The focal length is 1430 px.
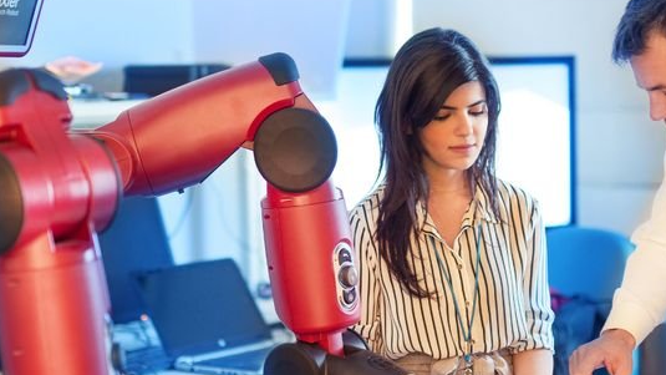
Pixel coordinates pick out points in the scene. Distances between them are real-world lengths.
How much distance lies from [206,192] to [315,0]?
628mm

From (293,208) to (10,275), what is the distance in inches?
14.4

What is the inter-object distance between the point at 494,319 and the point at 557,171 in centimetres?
178

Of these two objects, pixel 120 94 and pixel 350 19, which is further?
pixel 350 19

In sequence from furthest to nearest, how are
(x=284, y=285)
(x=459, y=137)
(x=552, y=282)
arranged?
(x=552, y=282)
(x=459, y=137)
(x=284, y=285)

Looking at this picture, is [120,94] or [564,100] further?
[564,100]

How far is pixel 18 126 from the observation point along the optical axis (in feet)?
3.83

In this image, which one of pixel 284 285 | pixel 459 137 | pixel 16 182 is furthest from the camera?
pixel 459 137

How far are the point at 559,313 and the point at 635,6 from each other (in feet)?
5.39

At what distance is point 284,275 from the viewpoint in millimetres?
1441

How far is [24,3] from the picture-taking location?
59.5 inches

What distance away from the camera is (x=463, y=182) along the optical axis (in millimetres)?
2525

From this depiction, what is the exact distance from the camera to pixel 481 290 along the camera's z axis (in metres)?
2.46

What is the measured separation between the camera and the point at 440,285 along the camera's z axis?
2447mm

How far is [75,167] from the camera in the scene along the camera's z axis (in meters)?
1.16

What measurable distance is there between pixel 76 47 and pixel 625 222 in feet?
6.13

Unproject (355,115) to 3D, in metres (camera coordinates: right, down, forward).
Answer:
(0.06, -0.20, 4.05)

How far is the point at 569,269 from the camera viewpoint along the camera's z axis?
4017 mm

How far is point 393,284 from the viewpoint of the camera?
8.00ft

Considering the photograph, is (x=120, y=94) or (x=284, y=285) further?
(x=120, y=94)

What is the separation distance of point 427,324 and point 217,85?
109 cm

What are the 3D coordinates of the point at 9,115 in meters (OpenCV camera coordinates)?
(-0.26, -0.06, 1.16)

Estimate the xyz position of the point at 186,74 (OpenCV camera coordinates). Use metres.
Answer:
(-0.36, -0.28, 3.51)
